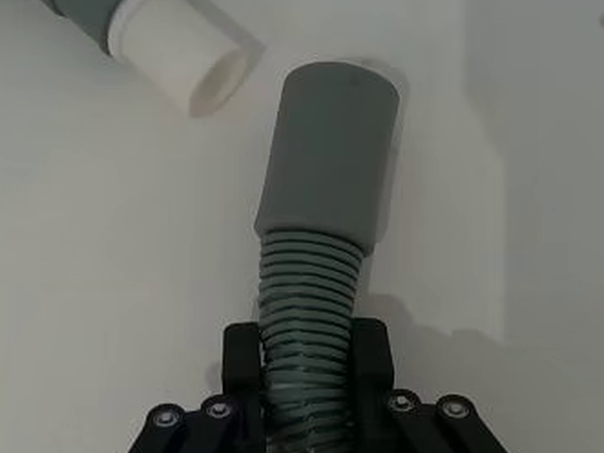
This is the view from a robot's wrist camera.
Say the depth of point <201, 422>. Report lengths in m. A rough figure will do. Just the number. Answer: 0.15
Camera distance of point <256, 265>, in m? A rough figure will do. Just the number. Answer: 0.17
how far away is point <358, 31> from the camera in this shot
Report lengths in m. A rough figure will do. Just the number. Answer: 0.19
